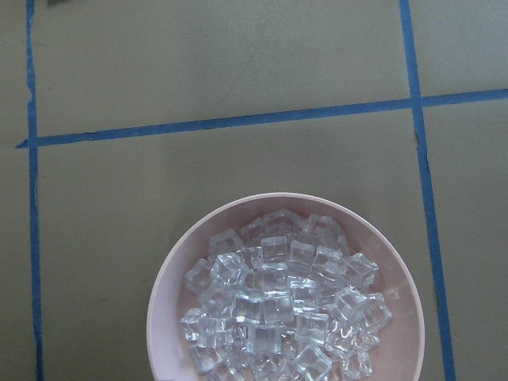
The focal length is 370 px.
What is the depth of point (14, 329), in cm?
38.0
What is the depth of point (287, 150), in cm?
37.7
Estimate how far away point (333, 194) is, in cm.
37.1
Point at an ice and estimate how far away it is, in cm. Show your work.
Location: (304, 289)
Opposite edges: (302, 278), (307, 311)
Size in the image = sqrt((307 - 302)^2 + (311 - 278)^2) = 33 px
Physical size ≈ 2.8 cm
Distance from the camera = focal length * physical size / size in the image = 370 * 2.8 / 33 = 31.4 cm
